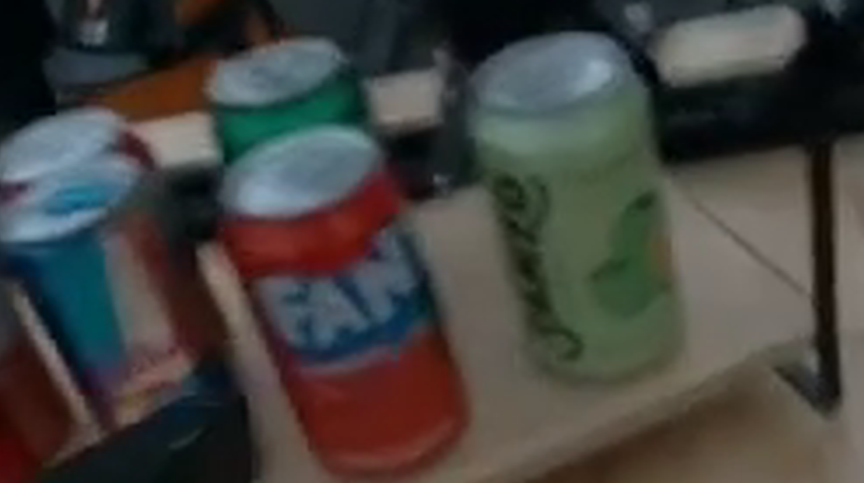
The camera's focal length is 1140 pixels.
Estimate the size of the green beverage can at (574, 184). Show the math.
Actual span ≈ 13.2 cm
Edge pixels: (545, 36), (613, 376)
Apparent span = sqrt((613 - 545)^2 + (376 - 36)^2) = 347 px
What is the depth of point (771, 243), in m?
0.58
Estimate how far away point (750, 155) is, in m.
0.65
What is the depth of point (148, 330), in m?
0.39
